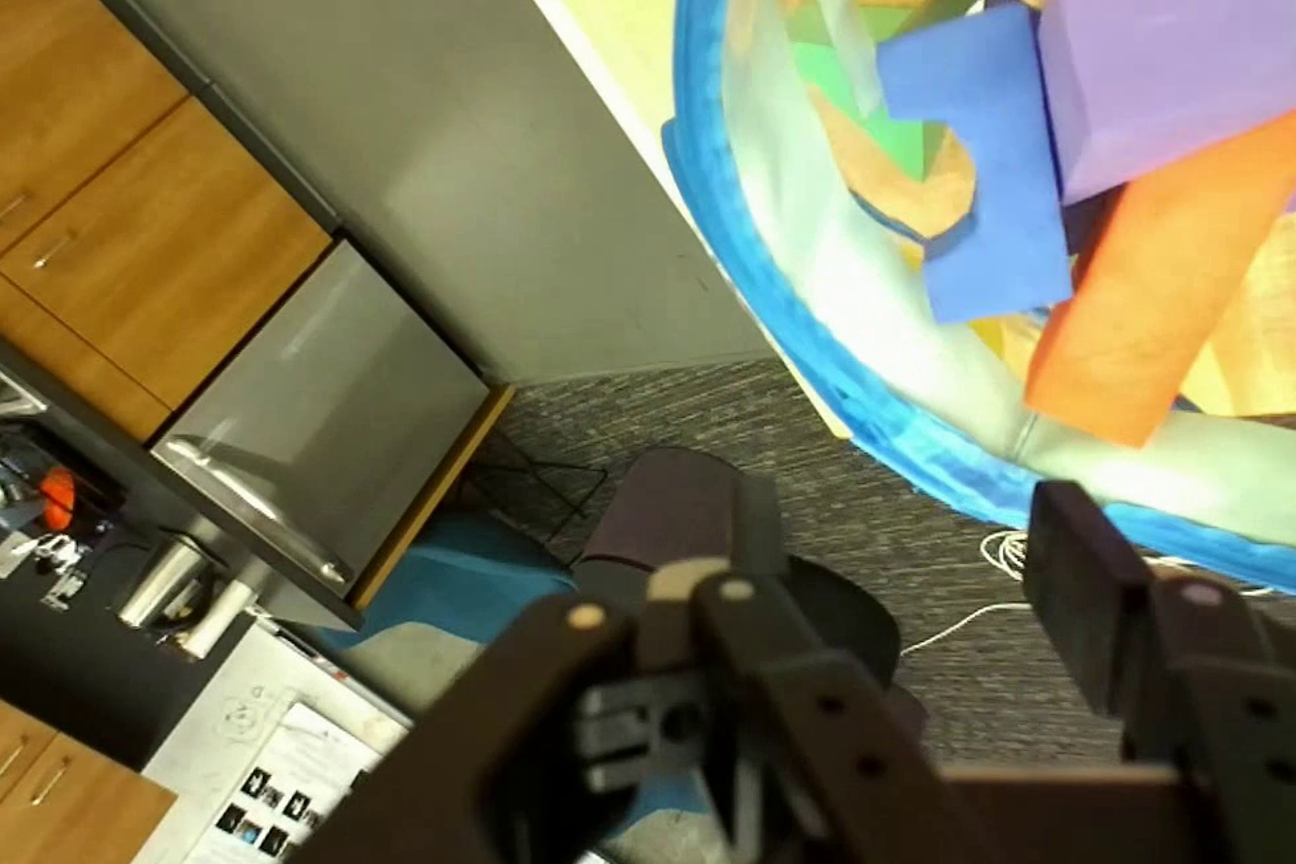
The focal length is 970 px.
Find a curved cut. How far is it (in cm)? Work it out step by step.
Pixel: (1023, 177)
Endpoints: (953, 20), (1002, 315)
Apparent size = sqrt((1002 - 953)**2 + (315 - 20)**2) = 299 px
True size ~ 8.2 cm
Distance = focal length * true size / apparent size = 970 * 8.2 / 299 = 26.6 cm
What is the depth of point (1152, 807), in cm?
9.1
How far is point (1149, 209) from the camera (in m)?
0.24
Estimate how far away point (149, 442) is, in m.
2.13
